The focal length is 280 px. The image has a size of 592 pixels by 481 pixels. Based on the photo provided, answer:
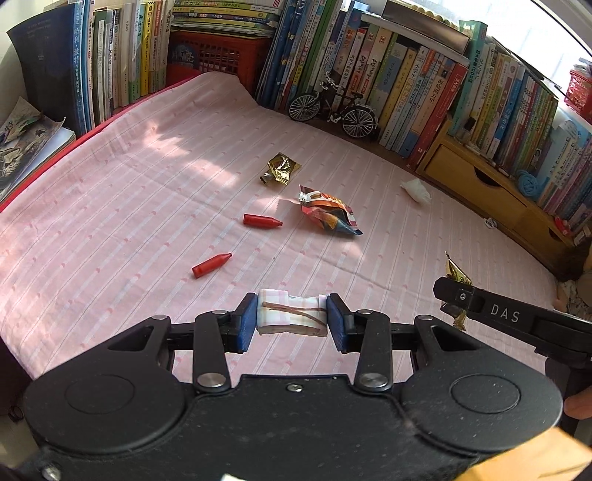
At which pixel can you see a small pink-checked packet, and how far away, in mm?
(291, 315), 131 mm

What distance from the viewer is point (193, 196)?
1.091 ft

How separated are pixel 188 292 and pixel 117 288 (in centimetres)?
7.9

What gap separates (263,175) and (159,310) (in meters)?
0.223

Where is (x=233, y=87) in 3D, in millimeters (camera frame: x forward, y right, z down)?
(473, -117, -282)

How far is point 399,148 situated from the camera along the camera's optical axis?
527 millimetres

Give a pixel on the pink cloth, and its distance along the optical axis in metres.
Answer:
[130, 207], 0.299 metres

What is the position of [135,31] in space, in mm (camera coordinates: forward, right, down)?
(345, -295, -376)

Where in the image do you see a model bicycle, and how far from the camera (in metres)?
(333,107), 0.501 metres

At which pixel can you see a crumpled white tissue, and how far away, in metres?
(416, 189), 0.424 metres

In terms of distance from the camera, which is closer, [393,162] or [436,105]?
[436,105]

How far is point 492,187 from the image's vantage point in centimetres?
43.9

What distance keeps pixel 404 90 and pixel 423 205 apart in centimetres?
22.1

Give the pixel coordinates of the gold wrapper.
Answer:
(457, 276)

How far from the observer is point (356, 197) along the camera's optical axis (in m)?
0.402

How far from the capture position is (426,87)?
0.418 metres

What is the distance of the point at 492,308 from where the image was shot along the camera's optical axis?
0.477 ft

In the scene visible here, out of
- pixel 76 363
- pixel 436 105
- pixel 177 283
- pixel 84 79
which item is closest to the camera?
pixel 76 363

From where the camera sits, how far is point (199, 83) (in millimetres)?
439

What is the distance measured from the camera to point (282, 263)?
305 millimetres

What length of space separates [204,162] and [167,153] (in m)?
0.063

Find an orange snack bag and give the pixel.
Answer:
[328, 215]

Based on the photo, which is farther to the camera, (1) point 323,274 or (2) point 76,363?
(1) point 323,274
